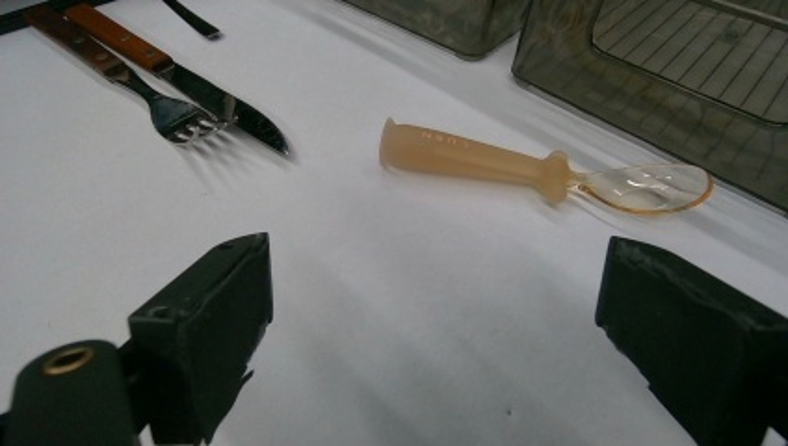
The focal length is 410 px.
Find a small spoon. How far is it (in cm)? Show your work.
Position in the image: (660, 188)
Edge pixels: (380, 147), (707, 196)
Size in pixels = √((707 - 380)² + (196 - 147)²) = 331 px
Real size ≈ 13.2 cm
Depth = focal length · real size / size in pixels = 410 · 13.2 / 331 = 16.4 cm
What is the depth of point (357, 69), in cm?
22.5
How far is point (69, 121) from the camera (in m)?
0.202
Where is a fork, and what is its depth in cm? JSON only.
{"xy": [184, 123], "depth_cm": 19.5}
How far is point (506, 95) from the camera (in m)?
0.210
